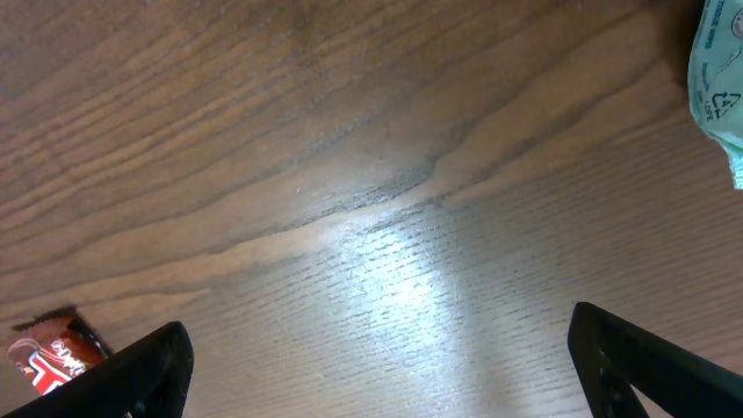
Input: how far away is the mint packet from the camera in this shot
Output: 13.8 cm
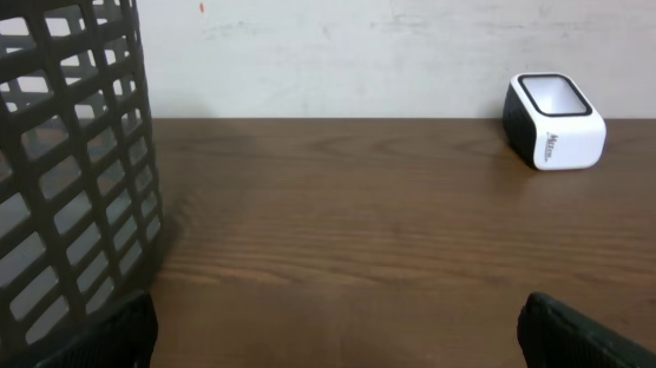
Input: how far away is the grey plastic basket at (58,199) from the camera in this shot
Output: 19.5 cm
